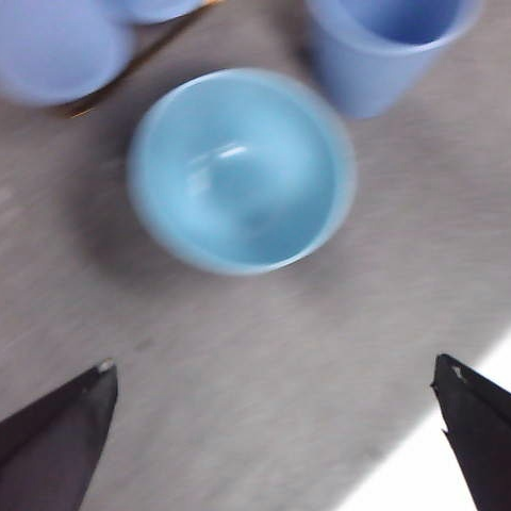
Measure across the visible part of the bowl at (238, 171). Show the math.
True span ≈ 11.8 cm
Opposite edges: (200, 77), (281, 267)
Apparent span = √((281 − 200)² + (267 − 77)²) = 207 px
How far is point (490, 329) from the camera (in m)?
0.320
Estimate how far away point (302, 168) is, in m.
0.306
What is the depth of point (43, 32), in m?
0.243
